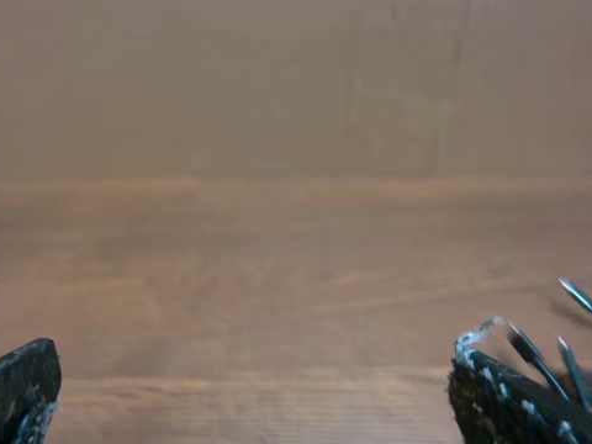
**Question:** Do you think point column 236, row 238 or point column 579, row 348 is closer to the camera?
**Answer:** point column 579, row 348

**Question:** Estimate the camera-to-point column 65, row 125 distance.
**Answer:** 548 mm

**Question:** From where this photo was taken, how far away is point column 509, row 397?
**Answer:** 78 mm

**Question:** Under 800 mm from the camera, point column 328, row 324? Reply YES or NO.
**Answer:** YES

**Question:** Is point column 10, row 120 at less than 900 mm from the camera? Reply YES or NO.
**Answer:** YES

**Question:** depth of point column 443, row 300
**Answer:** 386 mm

